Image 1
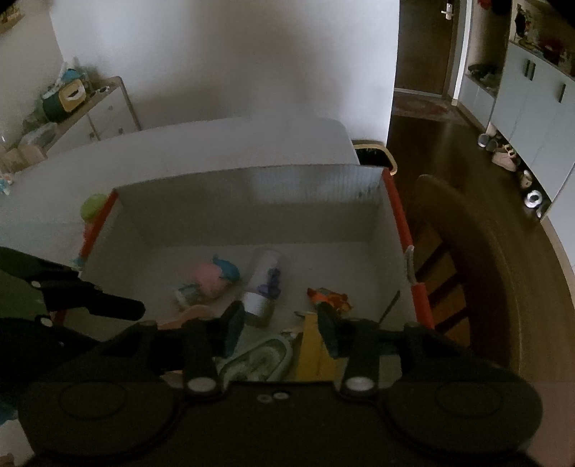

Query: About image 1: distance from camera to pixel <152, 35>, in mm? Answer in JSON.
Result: {"answer_mm": 797}
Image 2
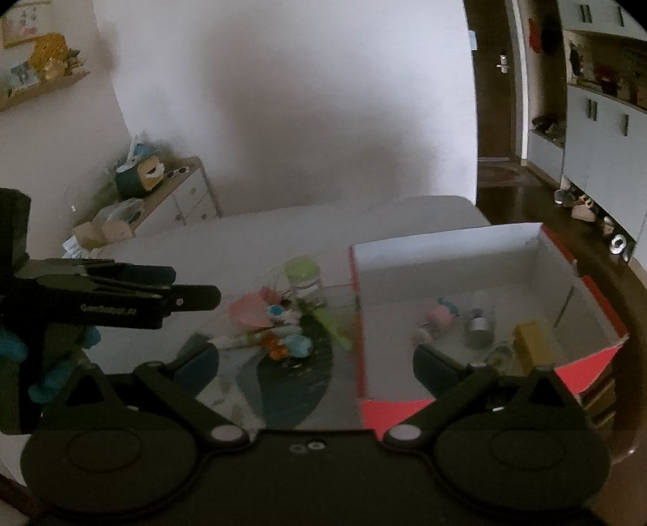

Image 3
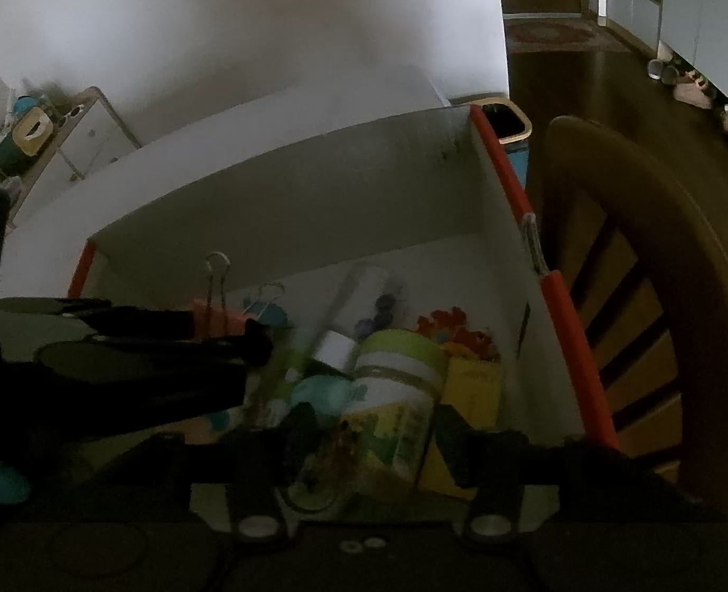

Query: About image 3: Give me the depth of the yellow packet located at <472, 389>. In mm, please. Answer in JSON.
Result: {"answer_mm": 173}
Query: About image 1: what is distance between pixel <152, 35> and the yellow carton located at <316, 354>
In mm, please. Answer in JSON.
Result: {"answer_mm": 1321}
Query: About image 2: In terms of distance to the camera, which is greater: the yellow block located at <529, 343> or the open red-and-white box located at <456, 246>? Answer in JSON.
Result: {"answer": "open red-and-white box"}
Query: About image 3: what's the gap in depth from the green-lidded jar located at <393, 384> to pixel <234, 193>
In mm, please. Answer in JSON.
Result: {"answer_mm": 65}
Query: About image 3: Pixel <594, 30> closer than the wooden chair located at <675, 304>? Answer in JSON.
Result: {"answer": false}
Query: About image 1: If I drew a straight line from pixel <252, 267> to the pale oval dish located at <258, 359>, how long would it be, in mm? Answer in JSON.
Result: {"answer_mm": 105}
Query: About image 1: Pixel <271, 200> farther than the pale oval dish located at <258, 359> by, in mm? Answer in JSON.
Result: {"answer_mm": 37}
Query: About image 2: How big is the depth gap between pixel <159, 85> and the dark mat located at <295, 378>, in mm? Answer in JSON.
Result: {"answer_mm": 678}
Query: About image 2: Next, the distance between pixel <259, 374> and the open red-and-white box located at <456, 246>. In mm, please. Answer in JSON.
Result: {"answer_mm": 306}
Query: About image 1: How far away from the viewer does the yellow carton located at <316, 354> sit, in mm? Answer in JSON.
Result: {"answer_mm": 199}
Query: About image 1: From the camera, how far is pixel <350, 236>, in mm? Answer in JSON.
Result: {"answer_mm": 287}
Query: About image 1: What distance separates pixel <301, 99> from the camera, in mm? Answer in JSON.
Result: {"answer_mm": 1071}
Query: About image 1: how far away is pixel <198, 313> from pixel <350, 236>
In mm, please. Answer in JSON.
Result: {"answer_mm": 177}
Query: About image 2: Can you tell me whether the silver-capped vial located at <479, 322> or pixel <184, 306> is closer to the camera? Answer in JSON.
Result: {"answer": "pixel <184, 306>"}
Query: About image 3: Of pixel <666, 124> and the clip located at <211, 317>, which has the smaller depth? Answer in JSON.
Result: {"answer": "clip located at <211, 317>"}
